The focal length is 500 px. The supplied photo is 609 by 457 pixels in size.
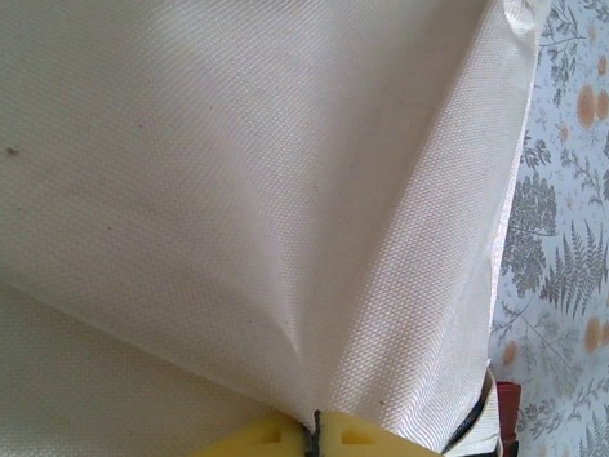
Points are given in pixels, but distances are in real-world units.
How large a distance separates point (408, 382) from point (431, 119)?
0.070m

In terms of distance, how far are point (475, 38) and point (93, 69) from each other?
0.110 metres

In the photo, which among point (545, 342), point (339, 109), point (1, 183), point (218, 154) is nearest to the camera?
point (1, 183)

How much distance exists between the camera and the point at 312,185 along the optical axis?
0.408 feet

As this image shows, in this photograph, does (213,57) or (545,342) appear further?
(545,342)

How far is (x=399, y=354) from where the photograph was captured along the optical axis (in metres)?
0.108

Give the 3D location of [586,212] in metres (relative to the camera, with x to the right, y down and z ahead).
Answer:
(0.283, -0.016, 0.504)

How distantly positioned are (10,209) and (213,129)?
0.141 feet

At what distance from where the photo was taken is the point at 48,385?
3.55 inches

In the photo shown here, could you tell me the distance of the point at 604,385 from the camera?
56.6cm

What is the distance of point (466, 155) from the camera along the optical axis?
0.138 m

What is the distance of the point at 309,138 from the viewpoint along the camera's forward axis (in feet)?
0.423

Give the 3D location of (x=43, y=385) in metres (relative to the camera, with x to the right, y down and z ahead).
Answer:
(-0.048, 0.029, 0.090)

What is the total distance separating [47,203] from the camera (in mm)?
85

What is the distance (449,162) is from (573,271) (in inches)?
16.91

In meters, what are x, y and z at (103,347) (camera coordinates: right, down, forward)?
(-0.038, 0.022, 0.093)

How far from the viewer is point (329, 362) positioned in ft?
0.338

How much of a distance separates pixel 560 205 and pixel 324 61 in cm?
40.1

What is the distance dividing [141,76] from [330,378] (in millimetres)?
72

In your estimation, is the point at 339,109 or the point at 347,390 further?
the point at 339,109

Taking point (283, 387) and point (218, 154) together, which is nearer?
point (283, 387)

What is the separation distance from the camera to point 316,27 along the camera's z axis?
0.461 ft

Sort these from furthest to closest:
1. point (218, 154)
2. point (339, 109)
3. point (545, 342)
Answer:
1. point (545, 342)
2. point (339, 109)
3. point (218, 154)
